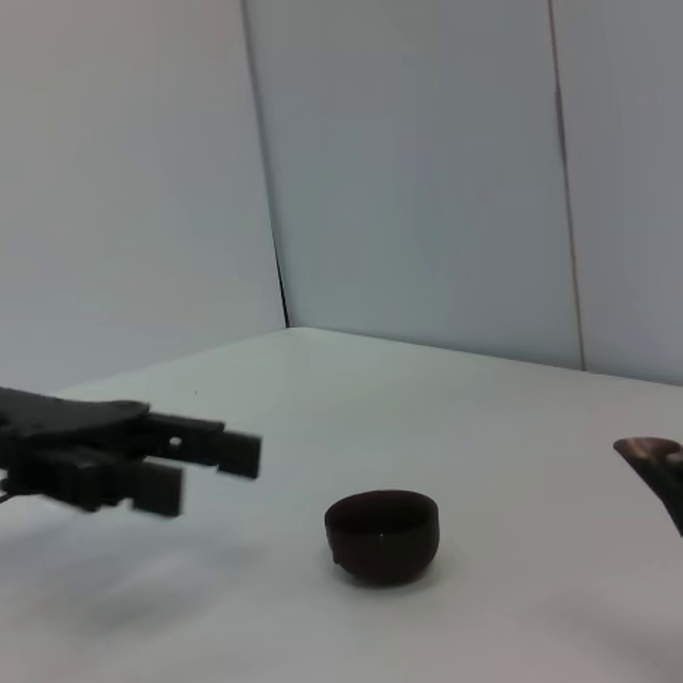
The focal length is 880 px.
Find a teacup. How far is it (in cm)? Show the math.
Pixel: (380, 535)
Opposite edges: (326, 538), (439, 538)
Size in the image = 439 - 326 = 113 px
Actual size ≈ 5.3 cm
Depth = focal length × actual size / size in the image = 880 × 5.3 / 113 = 41.3 cm
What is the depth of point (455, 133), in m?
0.711
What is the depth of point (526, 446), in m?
0.557
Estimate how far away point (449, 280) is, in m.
0.768
